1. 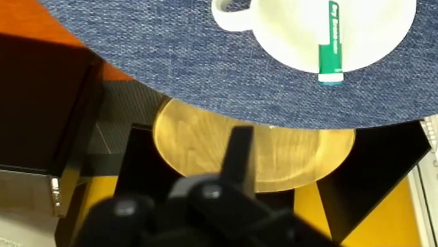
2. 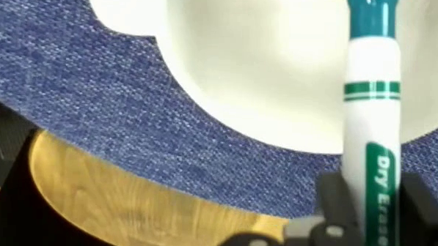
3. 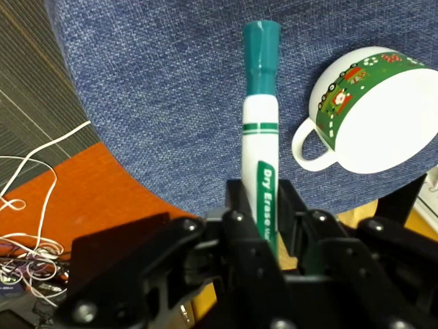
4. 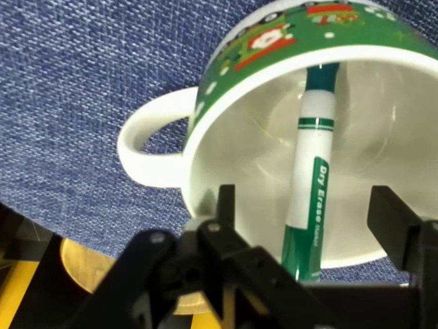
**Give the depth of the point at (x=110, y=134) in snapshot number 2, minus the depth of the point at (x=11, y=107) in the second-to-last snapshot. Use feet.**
-2.4 feet.

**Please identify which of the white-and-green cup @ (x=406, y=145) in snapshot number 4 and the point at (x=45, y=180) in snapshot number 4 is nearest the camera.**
The white-and-green cup @ (x=406, y=145) in snapshot number 4.

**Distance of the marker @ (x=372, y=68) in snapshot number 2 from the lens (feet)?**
0.5 feet.

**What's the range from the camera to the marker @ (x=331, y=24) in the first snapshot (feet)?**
1.2 feet.

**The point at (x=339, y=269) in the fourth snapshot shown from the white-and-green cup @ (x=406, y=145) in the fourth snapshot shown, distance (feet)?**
0.7 feet.

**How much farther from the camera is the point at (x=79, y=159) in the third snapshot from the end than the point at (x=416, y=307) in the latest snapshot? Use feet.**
1.9 feet.

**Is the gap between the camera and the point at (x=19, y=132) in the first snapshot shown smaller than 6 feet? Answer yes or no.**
Yes.

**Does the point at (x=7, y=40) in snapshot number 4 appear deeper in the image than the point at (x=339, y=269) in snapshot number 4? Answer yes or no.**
No.

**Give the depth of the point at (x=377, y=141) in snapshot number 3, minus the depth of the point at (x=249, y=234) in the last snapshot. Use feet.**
0.6 feet.

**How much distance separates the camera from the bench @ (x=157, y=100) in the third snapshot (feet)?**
1.2 feet.

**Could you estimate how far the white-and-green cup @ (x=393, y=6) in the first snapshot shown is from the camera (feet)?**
1.1 feet.

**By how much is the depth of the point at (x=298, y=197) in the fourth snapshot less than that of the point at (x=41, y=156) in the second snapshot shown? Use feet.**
1.6 feet.

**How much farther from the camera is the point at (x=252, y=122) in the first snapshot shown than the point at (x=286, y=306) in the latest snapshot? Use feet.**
1.7 feet.

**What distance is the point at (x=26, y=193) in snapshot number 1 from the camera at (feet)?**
4.2 feet.

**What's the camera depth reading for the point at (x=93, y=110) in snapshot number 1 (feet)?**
5.1 feet.

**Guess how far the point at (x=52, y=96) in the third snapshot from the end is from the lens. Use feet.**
1.2 feet.

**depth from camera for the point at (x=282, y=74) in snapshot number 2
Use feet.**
0.7 feet.

